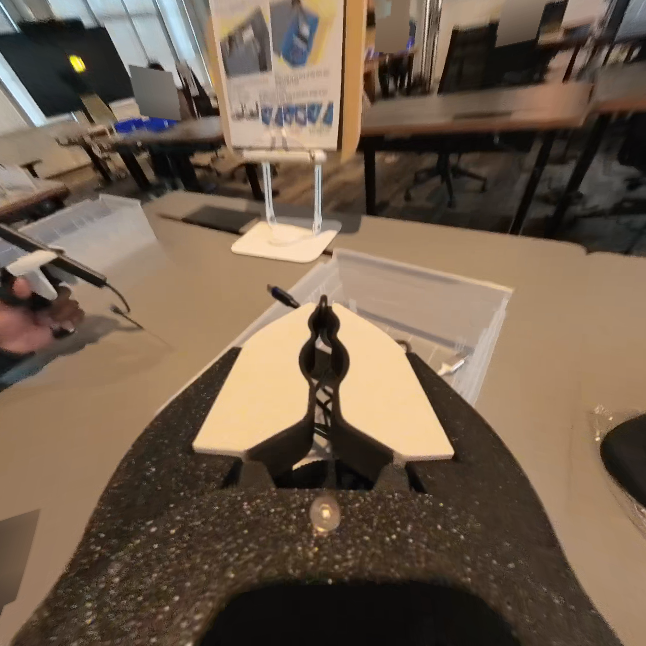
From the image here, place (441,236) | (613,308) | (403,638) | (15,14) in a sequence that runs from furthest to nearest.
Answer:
(15,14) → (441,236) → (613,308) → (403,638)

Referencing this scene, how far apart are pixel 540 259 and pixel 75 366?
0.773 meters

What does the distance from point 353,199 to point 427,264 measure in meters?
2.380

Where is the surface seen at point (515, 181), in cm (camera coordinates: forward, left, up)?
(233.9, -166.5, 122.1)

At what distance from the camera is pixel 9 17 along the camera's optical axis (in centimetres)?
424.6

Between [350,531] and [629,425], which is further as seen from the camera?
[629,425]

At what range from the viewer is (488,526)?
52mm

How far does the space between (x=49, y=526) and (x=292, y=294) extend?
343 millimetres

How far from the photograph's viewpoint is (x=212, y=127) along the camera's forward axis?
2.457 metres

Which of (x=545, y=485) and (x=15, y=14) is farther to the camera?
(x=15, y=14)

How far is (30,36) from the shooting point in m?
3.952

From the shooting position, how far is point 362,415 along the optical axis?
73 millimetres

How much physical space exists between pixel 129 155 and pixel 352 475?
192.41 inches

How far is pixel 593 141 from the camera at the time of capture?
51.54 inches

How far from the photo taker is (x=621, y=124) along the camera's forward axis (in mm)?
2489

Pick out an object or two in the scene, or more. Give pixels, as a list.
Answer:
- clear bin [420, 300]

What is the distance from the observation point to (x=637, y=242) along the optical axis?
4.669 feet

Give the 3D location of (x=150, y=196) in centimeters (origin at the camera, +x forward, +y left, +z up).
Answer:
(367.0, 233.0, 171.5)
